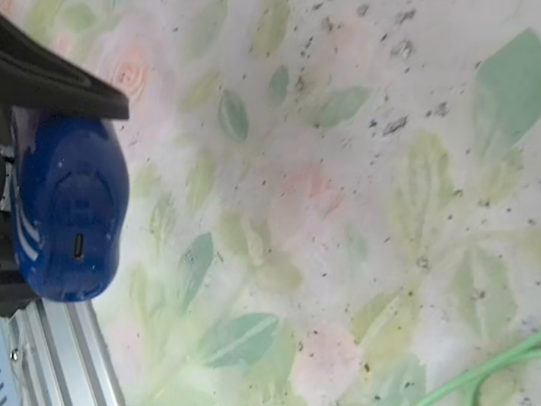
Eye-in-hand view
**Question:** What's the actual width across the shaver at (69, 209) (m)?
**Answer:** approx. 0.036m

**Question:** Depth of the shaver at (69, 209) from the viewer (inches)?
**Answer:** approx. 6.3in

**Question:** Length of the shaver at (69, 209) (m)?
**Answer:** approx. 0.057m

